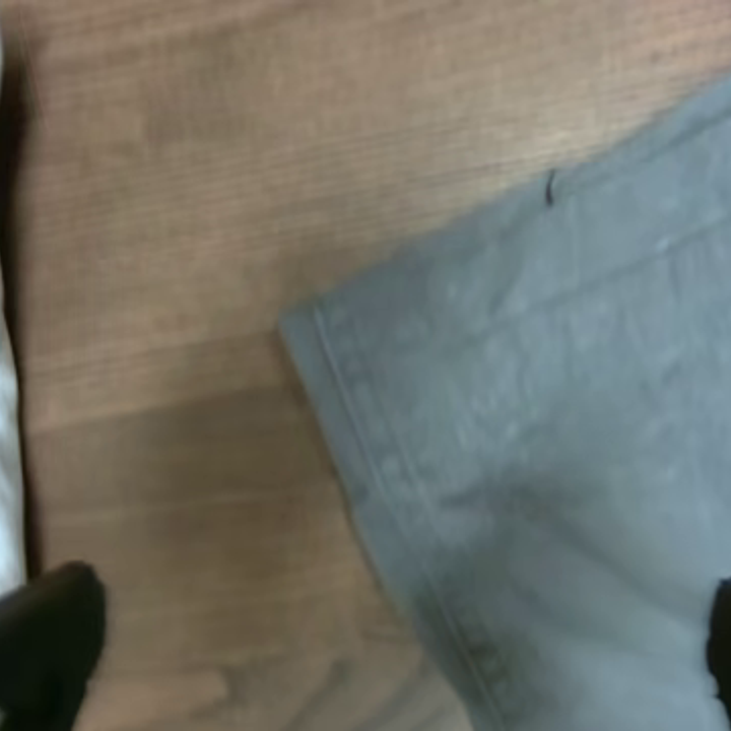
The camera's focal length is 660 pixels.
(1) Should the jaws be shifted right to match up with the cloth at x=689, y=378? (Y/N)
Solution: Y
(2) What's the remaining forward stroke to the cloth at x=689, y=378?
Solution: 112mm
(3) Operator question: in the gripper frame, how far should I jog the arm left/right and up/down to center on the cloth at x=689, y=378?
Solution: right by 87mm / down by 21mm
